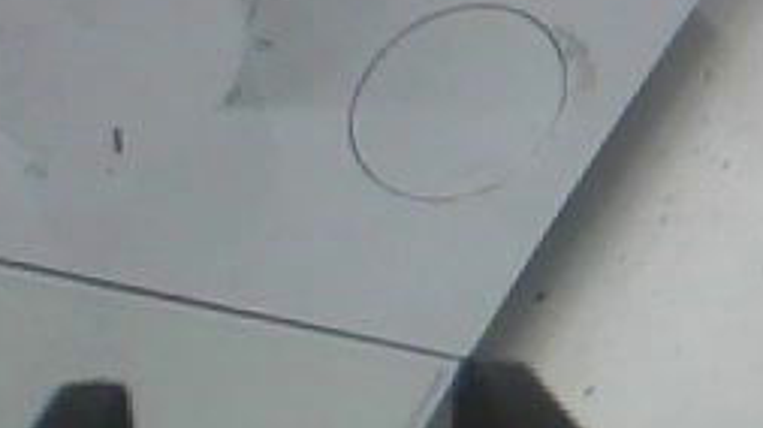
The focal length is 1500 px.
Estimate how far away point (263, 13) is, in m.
0.211
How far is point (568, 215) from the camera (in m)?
0.273
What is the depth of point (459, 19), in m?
0.221
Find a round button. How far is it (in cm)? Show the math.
Position in the image: (462, 97)
Edges: (379, 183), (539, 23)
Size in the image = √((539 − 379)² + (183 − 23)²) = 226 px
Physical size ≈ 3.4 cm
Distance from the camera = focal length × physical size / size in the image = 1500 × 3.4 / 226 = 22.6 cm
